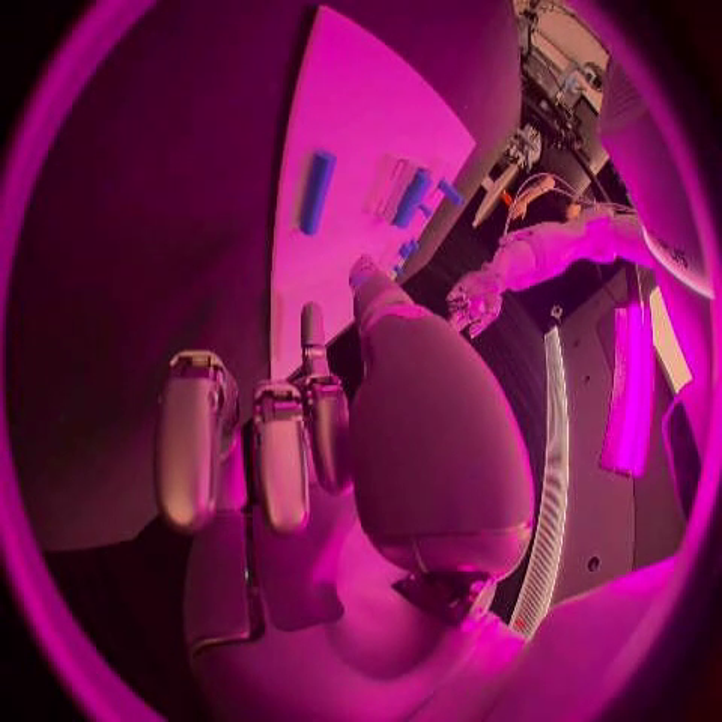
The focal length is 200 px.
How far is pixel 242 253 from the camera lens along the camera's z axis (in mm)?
130

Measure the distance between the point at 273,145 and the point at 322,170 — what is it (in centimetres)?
3.4

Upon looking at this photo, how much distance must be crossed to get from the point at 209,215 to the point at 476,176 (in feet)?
2.090

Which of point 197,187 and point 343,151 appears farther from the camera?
point 343,151

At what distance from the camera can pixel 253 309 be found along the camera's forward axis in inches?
7.23

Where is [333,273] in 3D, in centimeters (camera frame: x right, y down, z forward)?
(-3.0, -9.0, 24.9)

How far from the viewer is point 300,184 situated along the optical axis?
0.401ft

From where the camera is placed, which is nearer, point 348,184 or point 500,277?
point 348,184

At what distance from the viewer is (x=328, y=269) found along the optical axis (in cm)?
23.6

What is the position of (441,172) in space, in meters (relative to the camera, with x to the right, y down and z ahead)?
(0.136, -0.244, 0.256)

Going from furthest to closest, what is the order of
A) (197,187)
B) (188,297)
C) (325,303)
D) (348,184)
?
(325,303) > (348,184) > (188,297) > (197,187)

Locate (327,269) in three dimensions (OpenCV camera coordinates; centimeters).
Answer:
(-3.6, -8.8, 23.5)

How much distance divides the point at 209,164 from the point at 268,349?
209 millimetres

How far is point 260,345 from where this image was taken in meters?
0.240

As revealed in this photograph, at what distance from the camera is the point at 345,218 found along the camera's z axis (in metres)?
0.190

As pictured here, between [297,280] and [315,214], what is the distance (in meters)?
0.081

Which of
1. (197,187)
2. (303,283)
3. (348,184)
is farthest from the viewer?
(303,283)

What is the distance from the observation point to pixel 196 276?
0.356 feet

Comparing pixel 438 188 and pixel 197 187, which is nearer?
pixel 197 187

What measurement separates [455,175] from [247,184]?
1.275 ft

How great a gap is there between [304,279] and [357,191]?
0.092m

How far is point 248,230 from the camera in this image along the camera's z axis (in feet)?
0.398

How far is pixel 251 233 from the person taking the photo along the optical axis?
4.91 inches
